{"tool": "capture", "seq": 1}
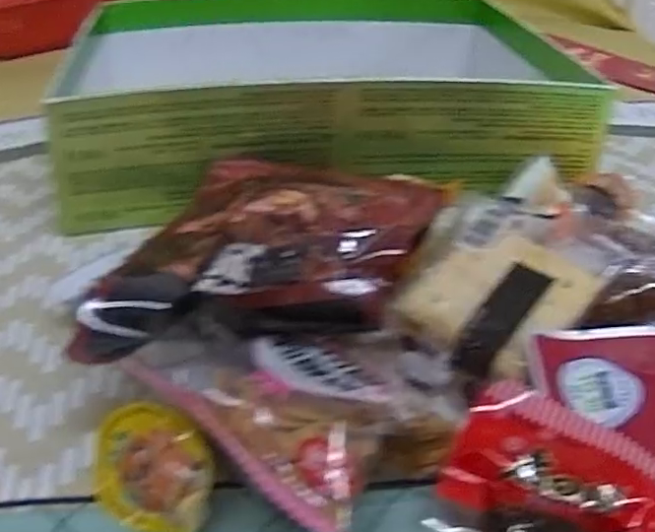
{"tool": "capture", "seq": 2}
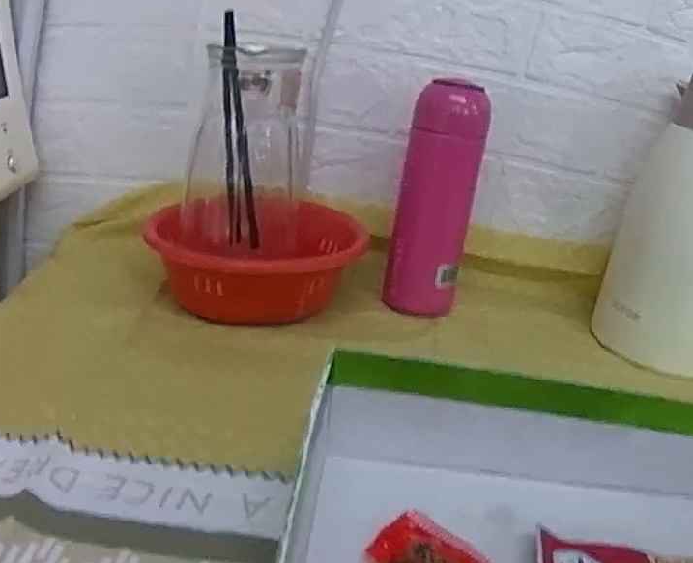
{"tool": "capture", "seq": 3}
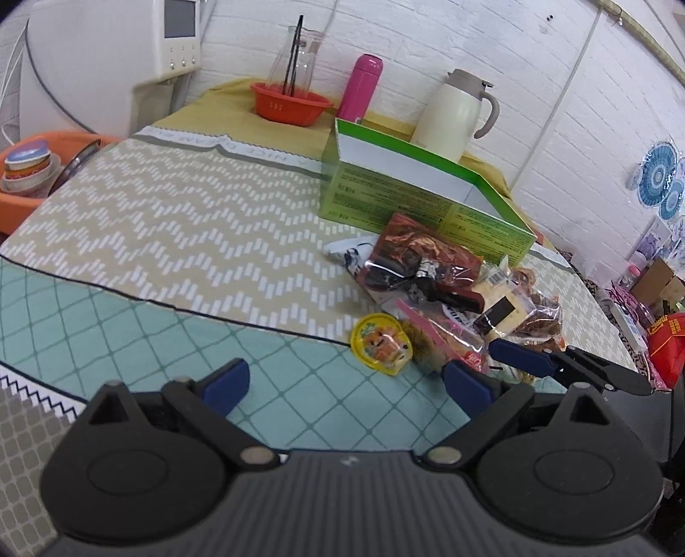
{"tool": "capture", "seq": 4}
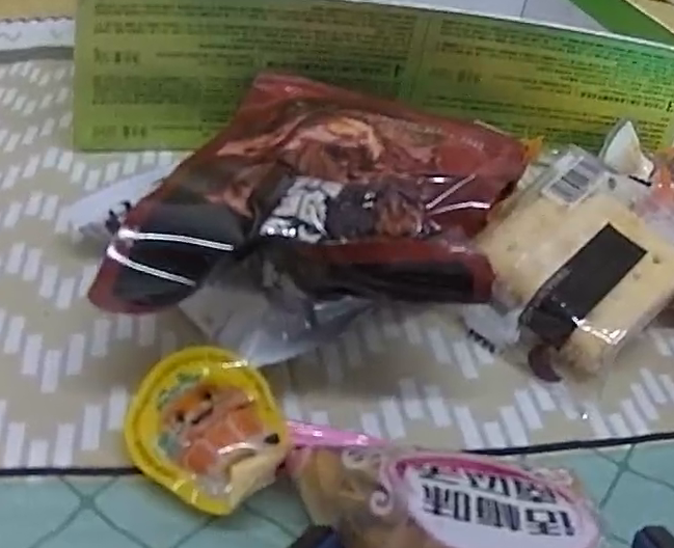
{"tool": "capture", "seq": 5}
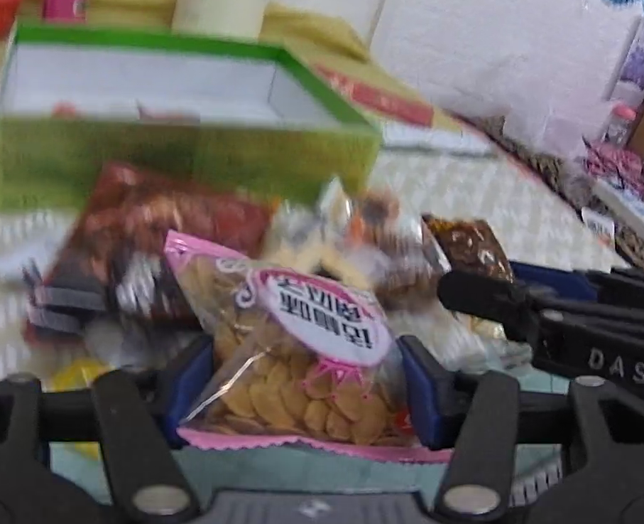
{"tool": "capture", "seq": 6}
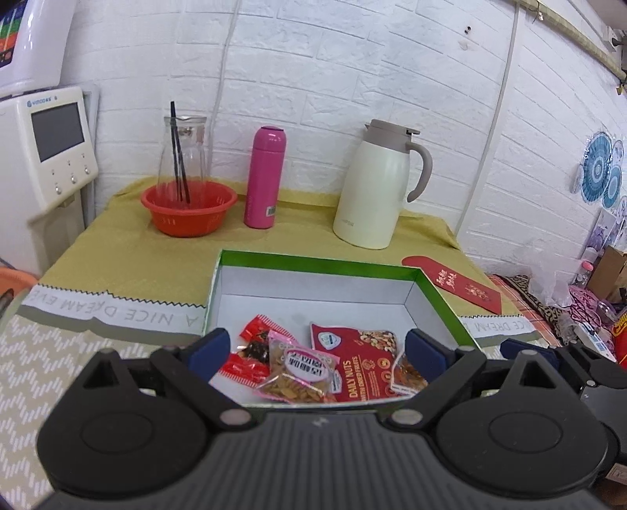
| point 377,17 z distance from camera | 458 millimeters |
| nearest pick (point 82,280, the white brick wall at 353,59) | point 82,280 |
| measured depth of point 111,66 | 397 millimeters |
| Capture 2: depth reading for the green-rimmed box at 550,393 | 385 millimeters |
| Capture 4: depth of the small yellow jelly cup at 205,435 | 177 millimeters |
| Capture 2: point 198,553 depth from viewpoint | 329 millimeters |
